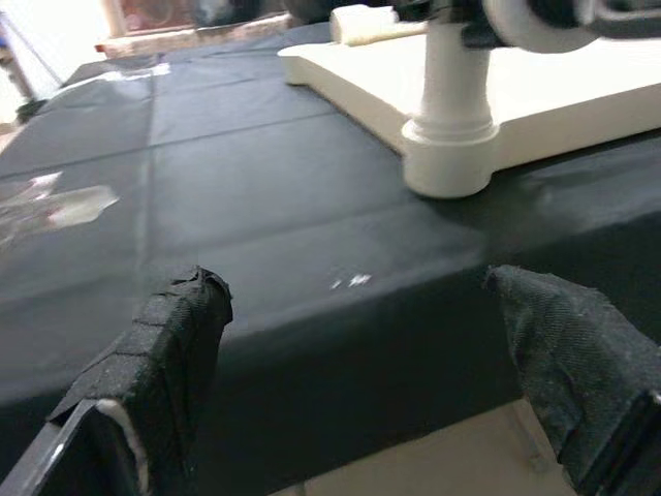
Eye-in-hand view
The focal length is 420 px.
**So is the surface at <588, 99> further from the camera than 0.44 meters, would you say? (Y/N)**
N.

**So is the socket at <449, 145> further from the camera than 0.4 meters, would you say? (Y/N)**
N.

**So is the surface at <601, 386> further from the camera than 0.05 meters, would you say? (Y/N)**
Y.

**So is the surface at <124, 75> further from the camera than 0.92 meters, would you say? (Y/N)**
N.

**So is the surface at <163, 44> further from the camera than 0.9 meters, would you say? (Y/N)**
Y.

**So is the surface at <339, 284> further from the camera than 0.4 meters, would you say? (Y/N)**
N.

